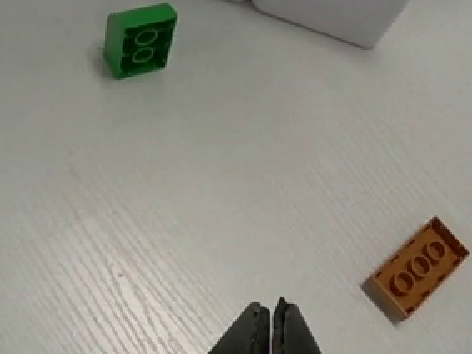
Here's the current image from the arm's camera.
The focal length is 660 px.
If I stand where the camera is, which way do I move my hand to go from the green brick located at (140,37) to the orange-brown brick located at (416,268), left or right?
right

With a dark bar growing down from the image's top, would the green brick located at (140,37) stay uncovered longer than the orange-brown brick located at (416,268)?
no

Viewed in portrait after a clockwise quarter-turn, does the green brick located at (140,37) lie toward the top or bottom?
top

